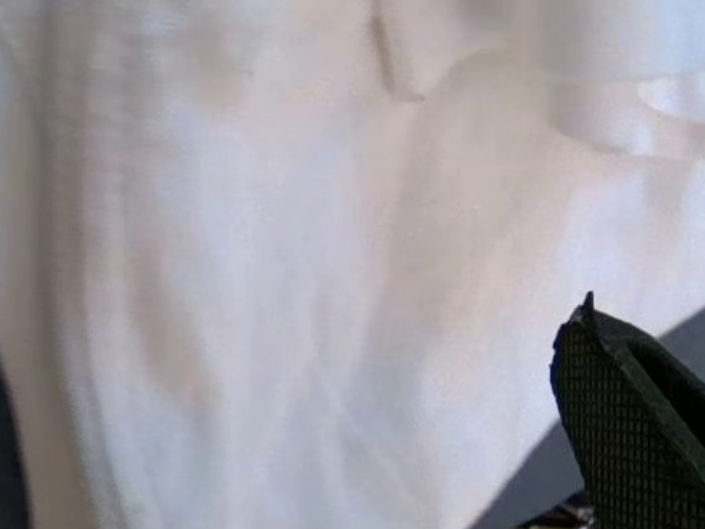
Query: What's the distance from my viewpoint to the surface at (x=109, y=20)?
A: 39.7 in
B: 4.8 in
C: 9.7 in
D: 19.6 in
Result: B
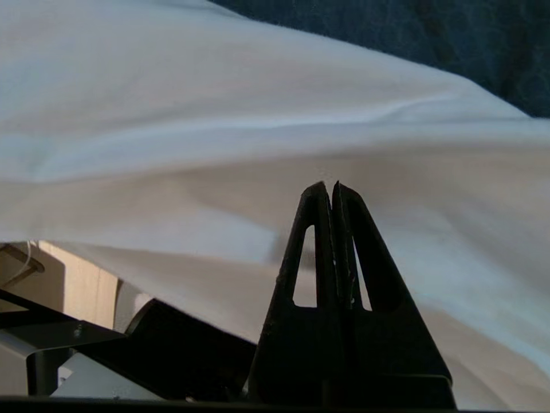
Query: What's the distance from my viewpoint to the surface at (x=501, y=34)?
A: 4.4 in
B: 9.3 in
C: 19.7 in
D: 41.8 in
Result: A
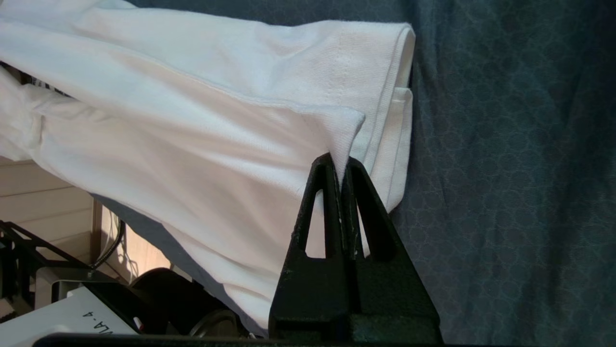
Query: What's the distance from my viewpoint to the surface at (x=101, y=178)?
A: 11.0 in
B: 24.9 in
C: 16.6 in
D: 7.4 in
Result: A
